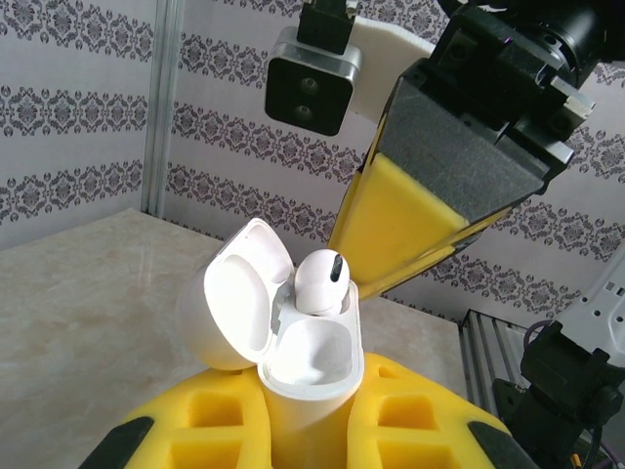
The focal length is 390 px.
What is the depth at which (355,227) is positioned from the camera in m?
0.124

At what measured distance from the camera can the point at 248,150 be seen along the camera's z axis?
0.797m

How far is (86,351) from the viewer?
434 mm

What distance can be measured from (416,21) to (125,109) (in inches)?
22.03

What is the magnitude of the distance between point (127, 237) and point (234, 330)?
0.710m

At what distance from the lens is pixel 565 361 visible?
0.394 metres

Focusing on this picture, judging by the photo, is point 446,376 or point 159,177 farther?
point 159,177

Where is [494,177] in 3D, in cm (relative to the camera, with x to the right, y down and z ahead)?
(6.0, -1.9, 12.2)

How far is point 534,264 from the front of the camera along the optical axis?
2.281 ft

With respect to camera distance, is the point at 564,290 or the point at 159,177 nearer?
the point at 564,290

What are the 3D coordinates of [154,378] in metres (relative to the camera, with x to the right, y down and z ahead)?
(-0.167, 0.155, 0.421)

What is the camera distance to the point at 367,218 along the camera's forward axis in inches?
4.80

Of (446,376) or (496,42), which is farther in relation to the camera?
(446,376)

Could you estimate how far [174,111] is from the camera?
0.821 metres

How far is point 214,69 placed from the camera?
0.768 m

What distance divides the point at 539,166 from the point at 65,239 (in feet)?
2.350

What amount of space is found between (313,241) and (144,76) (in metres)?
0.478

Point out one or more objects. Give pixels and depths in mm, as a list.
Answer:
- white charging case [308,362]: 83 mm
